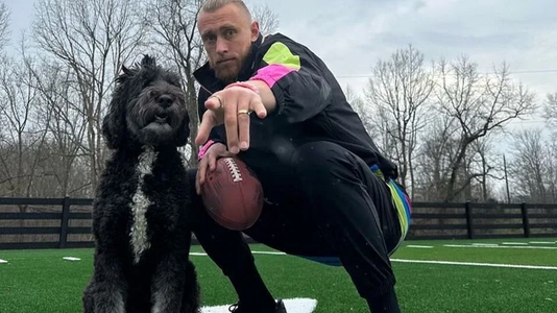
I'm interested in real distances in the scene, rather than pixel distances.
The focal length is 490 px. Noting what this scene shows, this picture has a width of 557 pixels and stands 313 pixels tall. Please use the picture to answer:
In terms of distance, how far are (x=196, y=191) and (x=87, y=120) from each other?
70.7 ft

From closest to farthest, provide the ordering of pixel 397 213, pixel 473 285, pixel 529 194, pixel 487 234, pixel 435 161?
pixel 397 213 < pixel 473 285 < pixel 487 234 < pixel 435 161 < pixel 529 194

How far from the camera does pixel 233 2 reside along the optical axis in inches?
84.5

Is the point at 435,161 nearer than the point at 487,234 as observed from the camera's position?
No

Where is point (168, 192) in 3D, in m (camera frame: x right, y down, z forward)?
(-0.48, 0.16, 2.16)

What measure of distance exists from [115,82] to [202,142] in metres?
1.31

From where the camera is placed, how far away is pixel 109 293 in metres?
2.00

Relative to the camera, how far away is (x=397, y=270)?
5.58 meters

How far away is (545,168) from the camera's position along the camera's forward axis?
1709 inches

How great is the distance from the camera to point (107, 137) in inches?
93.6

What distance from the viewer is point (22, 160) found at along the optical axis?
74.9 feet

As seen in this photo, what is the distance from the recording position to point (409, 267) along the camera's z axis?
19.6ft

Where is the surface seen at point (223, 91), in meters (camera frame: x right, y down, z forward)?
(-0.15, -0.17, 1.31)

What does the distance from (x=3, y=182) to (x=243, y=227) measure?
23095 mm

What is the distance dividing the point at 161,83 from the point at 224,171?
66 cm

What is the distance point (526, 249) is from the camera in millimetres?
9872

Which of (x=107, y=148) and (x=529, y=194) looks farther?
(x=529, y=194)

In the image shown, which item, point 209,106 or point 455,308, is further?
point 455,308

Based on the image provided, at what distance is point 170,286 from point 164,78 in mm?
1022

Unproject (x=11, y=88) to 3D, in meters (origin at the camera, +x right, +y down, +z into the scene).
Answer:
(-12.18, -3.12, 22.55)

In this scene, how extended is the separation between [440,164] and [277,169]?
30.6 metres

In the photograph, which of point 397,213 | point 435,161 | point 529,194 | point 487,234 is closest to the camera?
point 397,213

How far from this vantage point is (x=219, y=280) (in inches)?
188
